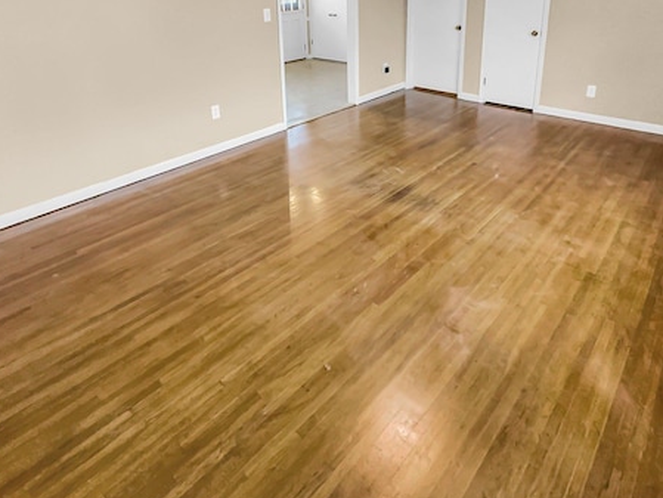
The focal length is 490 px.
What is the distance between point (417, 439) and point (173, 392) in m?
1.01

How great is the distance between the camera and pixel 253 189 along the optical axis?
405 centimetres

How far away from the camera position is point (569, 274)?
9.44ft

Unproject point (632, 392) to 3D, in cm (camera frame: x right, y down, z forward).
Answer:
(122, 57, 210)

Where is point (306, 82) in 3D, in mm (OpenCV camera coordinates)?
(-423, -2770, 7906)

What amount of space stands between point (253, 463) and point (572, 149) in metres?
4.28

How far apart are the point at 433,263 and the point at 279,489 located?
5.39 ft

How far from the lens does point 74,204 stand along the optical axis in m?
3.89

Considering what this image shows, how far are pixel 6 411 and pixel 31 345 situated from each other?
436 mm

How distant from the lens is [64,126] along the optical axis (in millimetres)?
3644

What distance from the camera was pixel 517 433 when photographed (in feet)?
6.32

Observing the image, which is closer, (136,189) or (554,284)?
(554,284)

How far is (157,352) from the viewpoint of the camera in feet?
7.65

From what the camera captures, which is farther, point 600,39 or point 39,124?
point 600,39

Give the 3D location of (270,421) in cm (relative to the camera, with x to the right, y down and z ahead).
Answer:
(-24, 67, 197)

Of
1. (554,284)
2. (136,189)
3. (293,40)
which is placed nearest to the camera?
(554,284)

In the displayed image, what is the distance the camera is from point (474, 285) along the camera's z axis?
2774 mm

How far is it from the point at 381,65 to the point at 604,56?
2680mm

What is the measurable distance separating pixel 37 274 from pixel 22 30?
1.73 metres

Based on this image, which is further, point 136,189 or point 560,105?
point 560,105

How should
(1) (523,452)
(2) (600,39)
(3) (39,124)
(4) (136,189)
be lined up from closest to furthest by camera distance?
1. (1) (523,452)
2. (3) (39,124)
3. (4) (136,189)
4. (2) (600,39)

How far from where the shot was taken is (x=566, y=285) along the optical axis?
2.77 meters

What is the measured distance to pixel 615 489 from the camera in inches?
68.1
